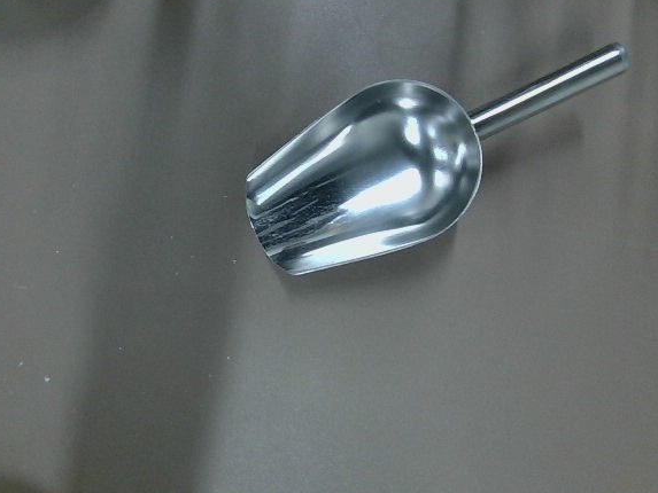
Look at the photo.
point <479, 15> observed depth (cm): 36
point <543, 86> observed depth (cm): 31
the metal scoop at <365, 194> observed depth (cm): 33
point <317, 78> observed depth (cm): 35
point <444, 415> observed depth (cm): 35
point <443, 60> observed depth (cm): 36
